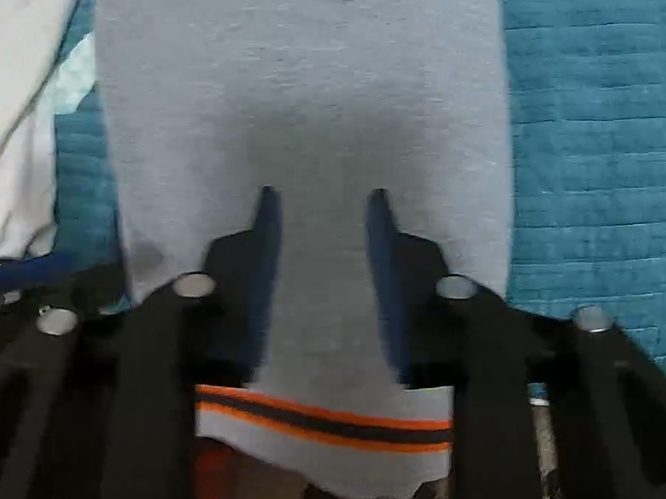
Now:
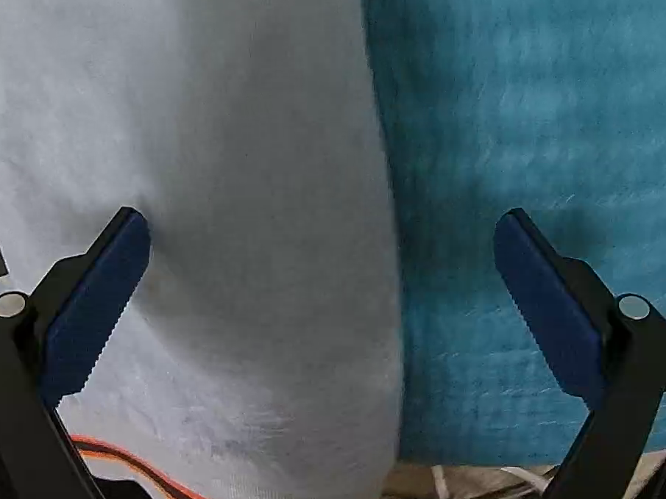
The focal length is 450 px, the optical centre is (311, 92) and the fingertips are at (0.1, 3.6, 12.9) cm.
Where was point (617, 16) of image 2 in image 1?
[637, 53]
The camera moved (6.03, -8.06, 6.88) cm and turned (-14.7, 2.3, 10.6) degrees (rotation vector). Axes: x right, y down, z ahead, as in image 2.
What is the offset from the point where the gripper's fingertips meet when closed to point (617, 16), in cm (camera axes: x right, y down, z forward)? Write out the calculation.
Same point in image 1: (637, 53)
Lens distortion: too large to triangulate
Depth by eye ~ 12.2 cm
Right of the camera ~ 10.1 cm
Down from the camera ~ -2.5 cm
Offset = (right, down, depth) - fingertips = (10.1, -2.5, 12.2) - (0.1, 3.6, 12.9) = (10.0, -6.1, -0.7) cm
If I closed now, would that point be between the fingertips? no
